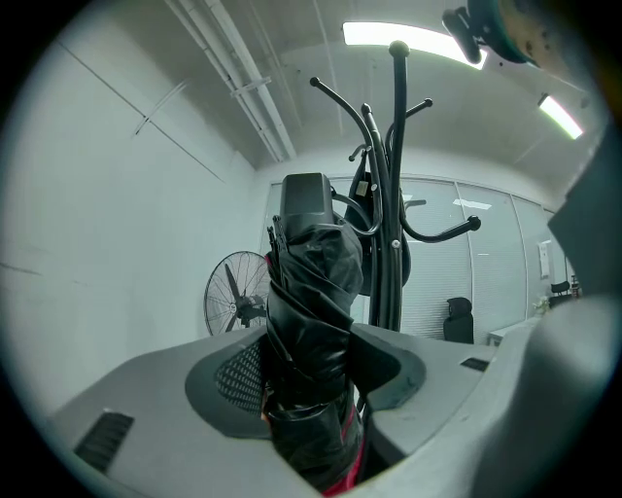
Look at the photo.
> Any idea how far the spot at pixel column 429, row 203 is from the black coat rack seen at column 394, row 195? Measure in cm.
168.7cm
> distance from the spot at pixel column 331, row 383 to the umbrella seen at column 311, row 311? Measure in cm.
5.6cm
> What distance is the umbrella seen at column 311, row 311 from the camera at? Measure in cm.
8.3cm
> Which is closer to the camera if you compare the spot at pixel column 403, row 273 and the black coat rack seen at column 394, row 195?
the black coat rack seen at column 394, row 195
> Find the distance between the spot at pixel column 308, row 133 and the camera. Measure in cm.
180.0cm
> For this image, is the spot at pixel column 249, row 136 less than 90cm away from the camera?
no
> What is the depth value of the spot at pixel column 429, row 203? Measure in cm.
131.9cm
